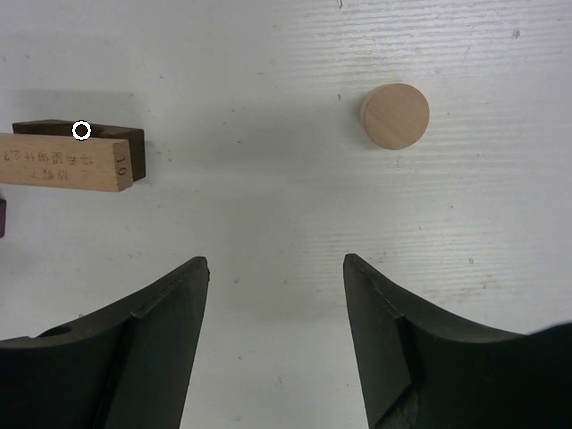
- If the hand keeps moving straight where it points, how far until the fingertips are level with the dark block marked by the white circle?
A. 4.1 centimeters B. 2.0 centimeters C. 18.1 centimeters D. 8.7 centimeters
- D.
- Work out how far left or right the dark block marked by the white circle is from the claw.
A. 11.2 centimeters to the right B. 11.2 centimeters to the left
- B.
